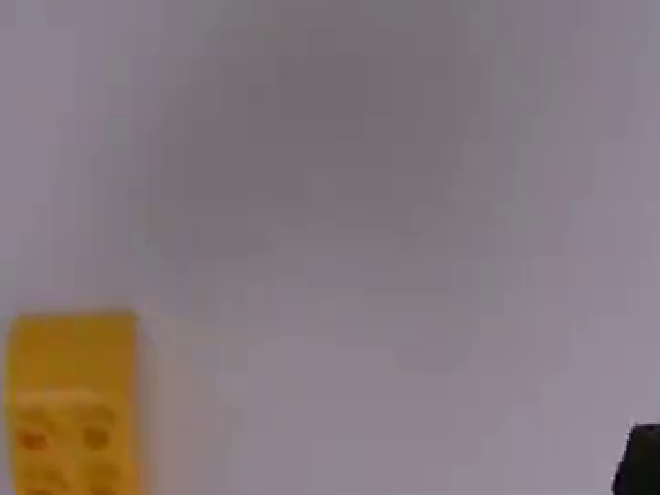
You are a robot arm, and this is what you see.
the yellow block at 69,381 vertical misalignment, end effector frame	4.1 cm down
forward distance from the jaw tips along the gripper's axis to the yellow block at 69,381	6.8 cm
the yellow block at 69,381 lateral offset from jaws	5.2 cm to the left
